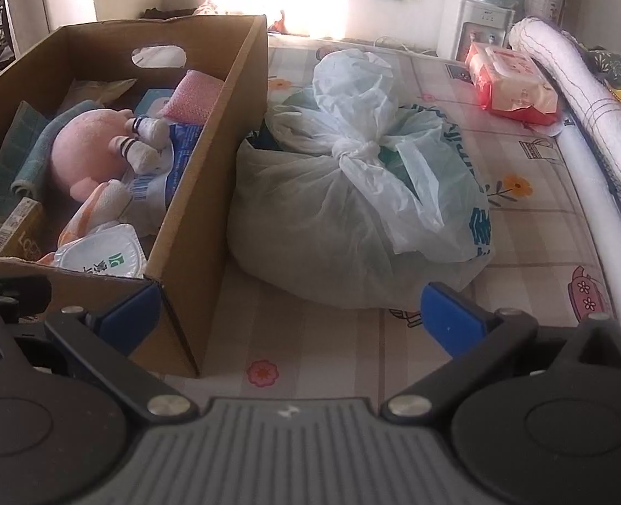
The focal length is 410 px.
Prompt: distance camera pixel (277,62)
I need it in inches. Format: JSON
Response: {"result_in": 23.5}

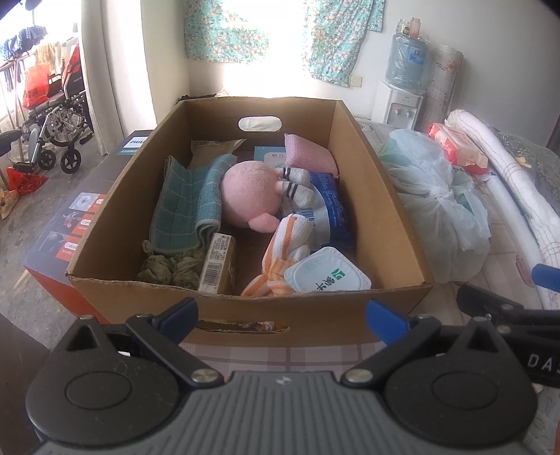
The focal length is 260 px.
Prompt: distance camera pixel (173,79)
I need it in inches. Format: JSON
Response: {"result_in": 55.2}

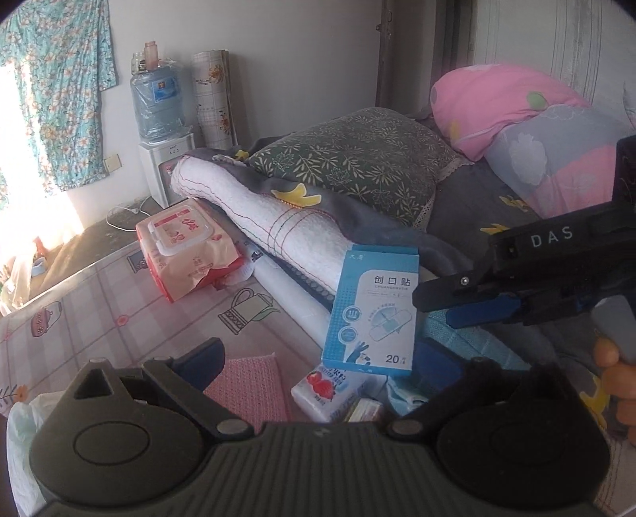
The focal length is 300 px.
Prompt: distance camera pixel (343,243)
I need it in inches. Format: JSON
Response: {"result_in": 11.8}

